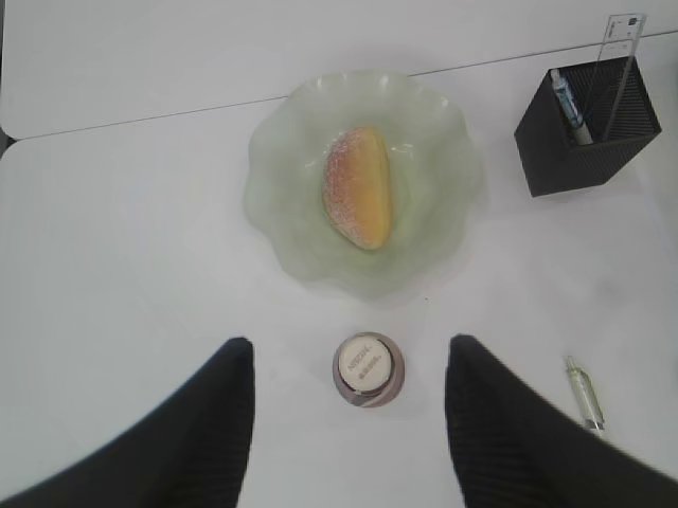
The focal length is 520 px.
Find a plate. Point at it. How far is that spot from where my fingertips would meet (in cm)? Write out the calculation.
Where the fingertips would meet: at (349, 374), depth ≈ 12.0 cm
Plate: at (436, 166), depth ≈ 50.8 cm
Ahead = object depth - fingertip depth = 50.8 - 12.0 = 38.8 cm
Right of the fingertips ≈ 9.2 cm
Down from the fingertips ≈ -10.1 cm
Total distance = √(ahead² + right² + down²) = √(38.8² + 9.2² + (-10.1)²) = 41.1 cm
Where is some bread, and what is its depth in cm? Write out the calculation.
Location: (356, 182)
Edge pixels: (357, 129), (357, 245)
Apparent size = 245 - 129 = 116 px
Real size ≈ 10.8 cm
Depth = focal length · real size / apparent size = 520 · 10.8 / 116 = 48.4 cm
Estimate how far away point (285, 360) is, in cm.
48.5
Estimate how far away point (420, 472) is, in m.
0.448
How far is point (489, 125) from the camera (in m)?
0.539
